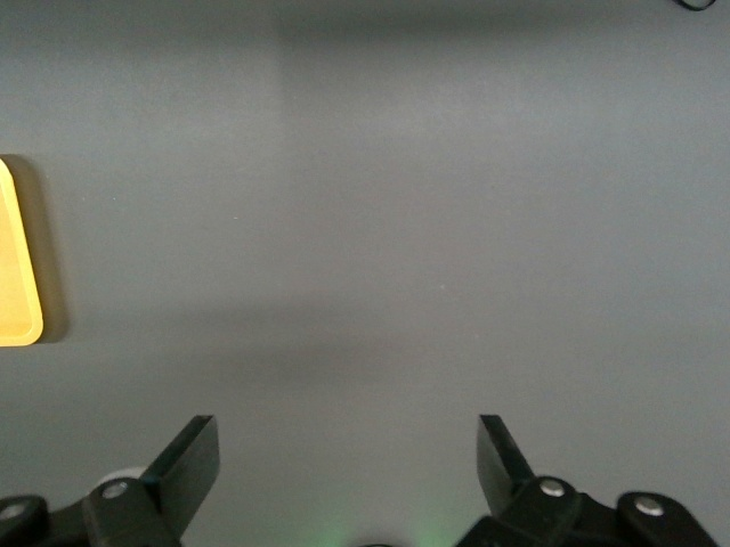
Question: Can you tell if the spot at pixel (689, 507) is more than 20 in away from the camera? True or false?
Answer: True

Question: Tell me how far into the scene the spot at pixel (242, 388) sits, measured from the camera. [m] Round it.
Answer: 0.64

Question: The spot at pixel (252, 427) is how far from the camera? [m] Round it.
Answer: 0.66

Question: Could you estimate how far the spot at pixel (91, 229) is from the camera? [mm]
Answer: 599

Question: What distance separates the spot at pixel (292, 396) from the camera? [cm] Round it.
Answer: 64

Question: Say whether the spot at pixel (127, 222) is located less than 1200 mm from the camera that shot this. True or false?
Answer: True

